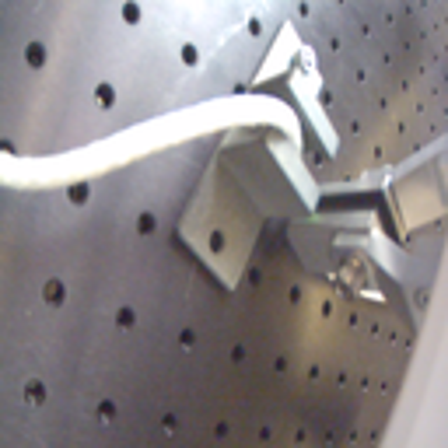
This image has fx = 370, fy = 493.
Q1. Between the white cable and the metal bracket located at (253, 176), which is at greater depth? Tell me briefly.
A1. That's the metal bracket.

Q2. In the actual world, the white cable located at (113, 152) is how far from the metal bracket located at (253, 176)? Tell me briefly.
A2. roughly 5.6 centimetres

